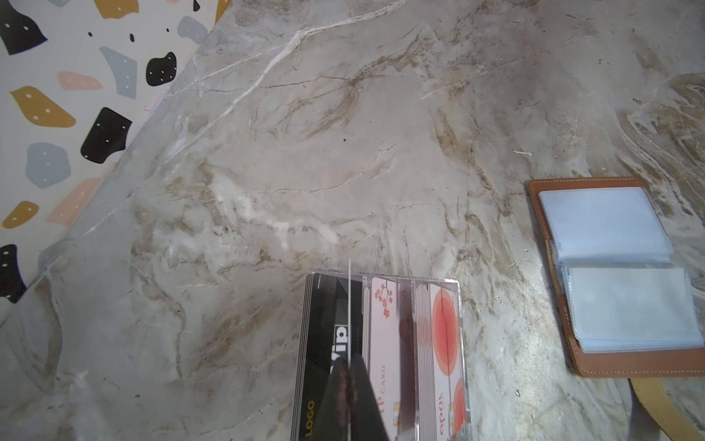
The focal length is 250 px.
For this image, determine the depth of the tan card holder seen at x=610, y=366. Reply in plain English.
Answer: The depth at the tan card holder seen at x=610, y=366 is 7.4 in.
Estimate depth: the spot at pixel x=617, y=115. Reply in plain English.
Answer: The depth of the spot at pixel x=617, y=115 is 10.3 in.
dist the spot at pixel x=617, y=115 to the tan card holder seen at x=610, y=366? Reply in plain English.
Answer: The estimated distance from the tan card holder seen at x=610, y=366 to the spot at pixel x=617, y=115 is 9.3 in.
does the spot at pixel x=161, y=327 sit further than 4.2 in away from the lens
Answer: Yes
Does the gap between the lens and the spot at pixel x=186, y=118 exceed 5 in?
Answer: Yes
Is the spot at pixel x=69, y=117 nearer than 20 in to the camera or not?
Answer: Yes
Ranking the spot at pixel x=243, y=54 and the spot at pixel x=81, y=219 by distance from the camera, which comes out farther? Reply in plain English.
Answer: Between the spot at pixel x=243, y=54 and the spot at pixel x=81, y=219, the object deeper in the scene is the spot at pixel x=243, y=54.
